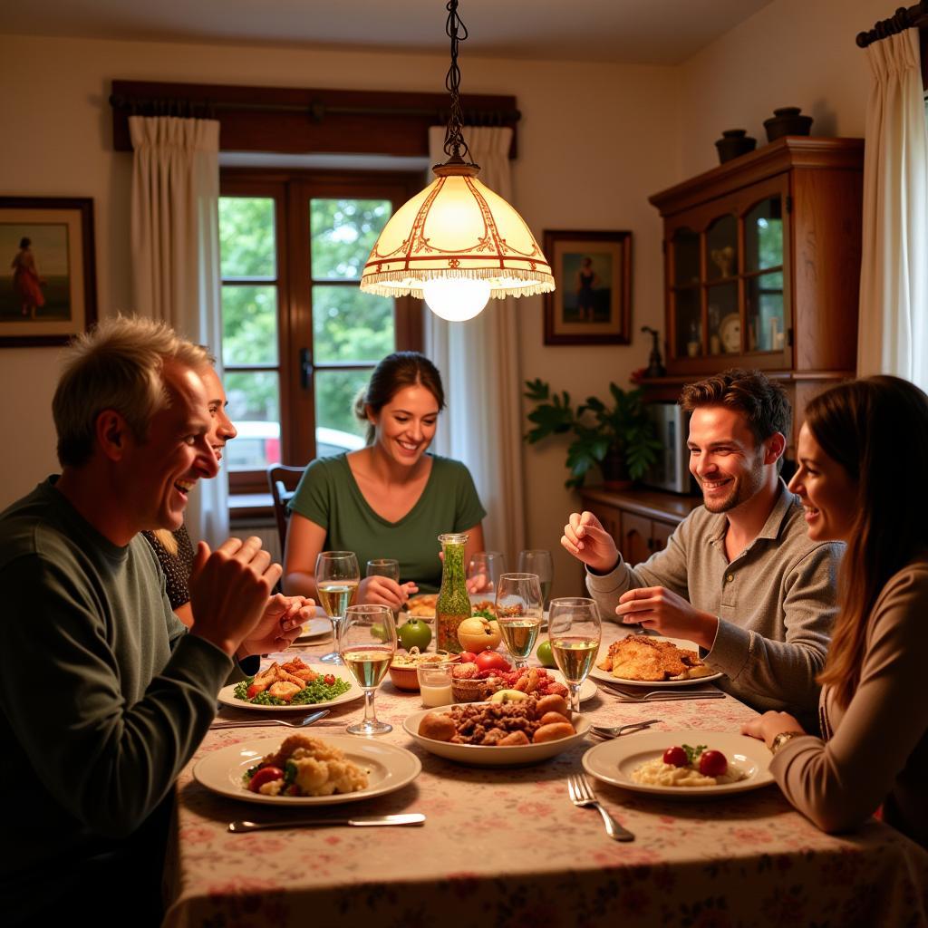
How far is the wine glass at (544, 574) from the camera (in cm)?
221.9
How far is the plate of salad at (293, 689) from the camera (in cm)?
188.1
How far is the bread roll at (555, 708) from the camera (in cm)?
161.1
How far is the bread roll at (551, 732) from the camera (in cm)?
153.9
